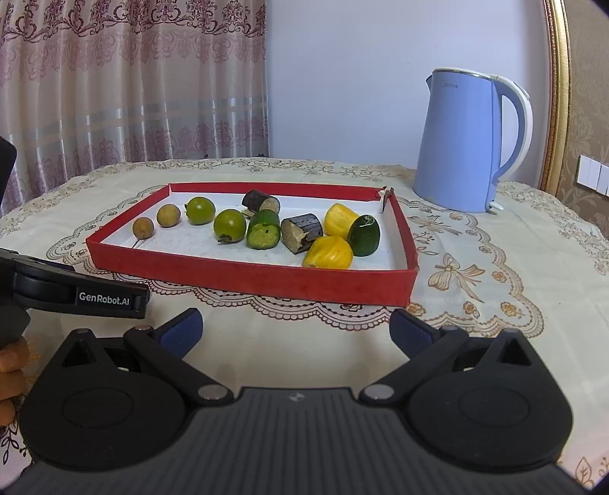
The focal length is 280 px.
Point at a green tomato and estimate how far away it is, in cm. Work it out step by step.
Location: (200, 208)
Edge pixels: (196, 196), (204, 223)
Size in the image = sqrt((204 - 196)^2 + (223 - 196)^2) = 28 px
True size ≈ 3.4 cm
Depth = focal length * true size / size in the image = 280 * 3.4 / 28 = 34.0 cm
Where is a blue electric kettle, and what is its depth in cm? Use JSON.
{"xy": [459, 171], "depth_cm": 38.4}
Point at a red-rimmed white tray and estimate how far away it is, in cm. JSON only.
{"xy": [233, 273], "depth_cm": 21.4}
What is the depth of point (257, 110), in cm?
132.4
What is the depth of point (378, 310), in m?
0.210
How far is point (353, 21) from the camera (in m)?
0.937
